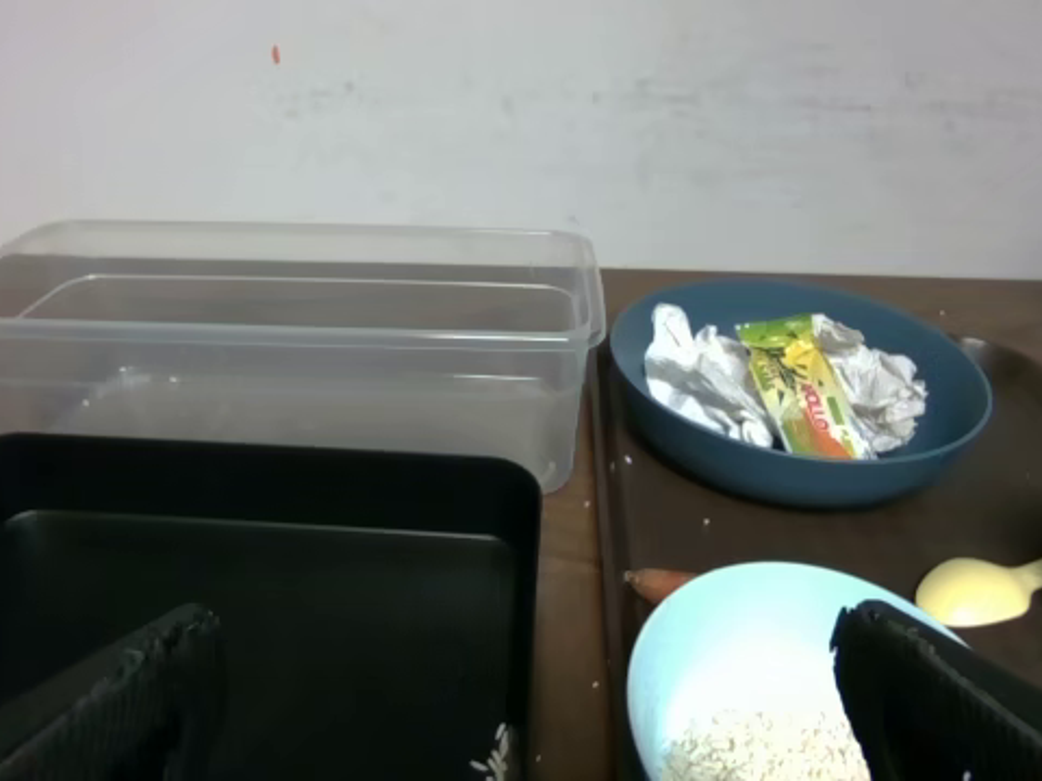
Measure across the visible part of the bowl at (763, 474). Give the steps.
Real size ≈ 19.2 cm
Edge pixels: (615, 358), (979, 431)
Size in the image = √((979 - 615)² + (431 - 358)²) = 371 px
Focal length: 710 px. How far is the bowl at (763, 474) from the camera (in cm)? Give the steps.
Distance = focal length · real size / size in the image = 710 · 19.2 / 371 = 36.7 cm
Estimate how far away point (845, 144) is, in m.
0.56
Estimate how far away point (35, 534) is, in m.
0.33
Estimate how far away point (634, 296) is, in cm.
57.2
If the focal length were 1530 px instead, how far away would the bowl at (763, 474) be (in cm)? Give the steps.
Distance = focal length · real size / size in the image = 1530 · 19.2 / 371 = 79.2 cm
